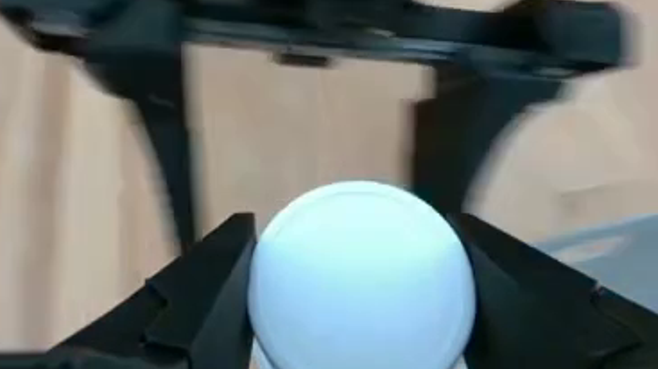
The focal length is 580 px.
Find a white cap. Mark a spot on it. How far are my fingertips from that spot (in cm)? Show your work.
Where the fingertips would meet: at (347, 235), depth ≈ 10.9 cm
White cap: at (363, 289), depth ≈ 8.2 cm
Ahead = object depth − fingertip depth = 8.2 − 10.9 = -2.7 cm
Right of the fingertips ≈ 0.0 cm
Down from the fingertips ≈ 0.3 cm
Total distance = √(ahead² + right² + down²) = √((-2.7)² + 0.0² + 0.3²) = 2.7 cm
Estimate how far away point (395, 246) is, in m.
0.085
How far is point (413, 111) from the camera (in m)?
0.206
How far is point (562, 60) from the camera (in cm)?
15.6
